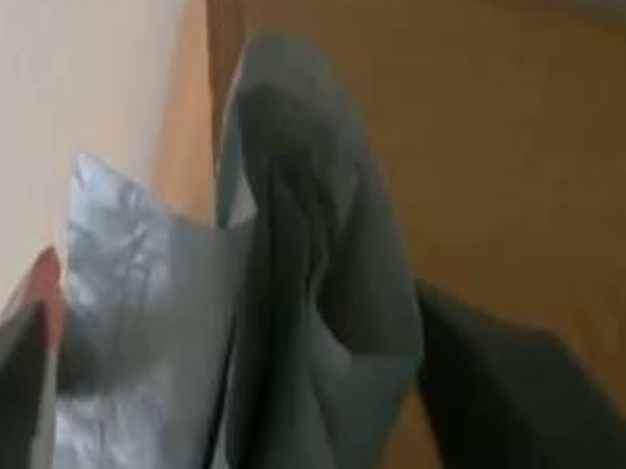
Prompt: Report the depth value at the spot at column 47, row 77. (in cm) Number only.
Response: 34.3

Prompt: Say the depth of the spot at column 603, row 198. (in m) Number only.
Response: 0.272

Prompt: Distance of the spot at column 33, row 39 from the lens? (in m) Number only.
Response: 0.331

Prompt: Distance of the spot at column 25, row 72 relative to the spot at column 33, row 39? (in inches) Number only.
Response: 0.6

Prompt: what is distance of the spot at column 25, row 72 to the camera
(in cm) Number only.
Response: 33.9

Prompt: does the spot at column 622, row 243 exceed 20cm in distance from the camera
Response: Yep

